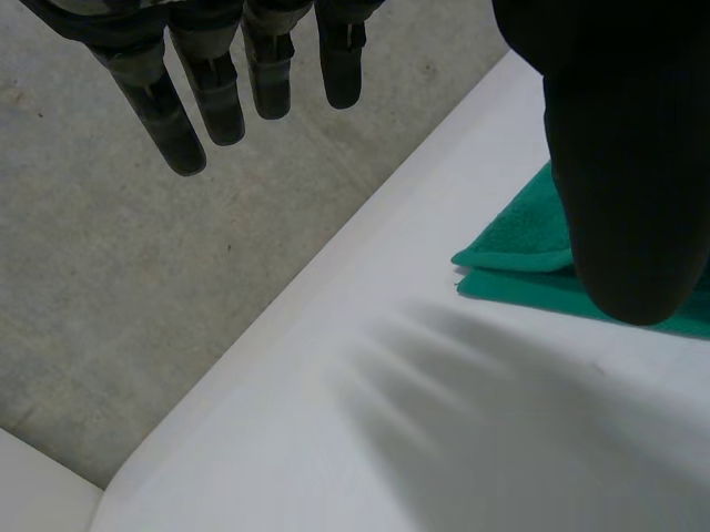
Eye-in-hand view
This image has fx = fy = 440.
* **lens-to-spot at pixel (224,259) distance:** 621mm.
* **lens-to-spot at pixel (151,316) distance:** 596mm.
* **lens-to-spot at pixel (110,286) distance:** 576mm.
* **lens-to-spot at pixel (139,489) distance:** 481mm.
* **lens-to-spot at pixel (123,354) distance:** 590mm.
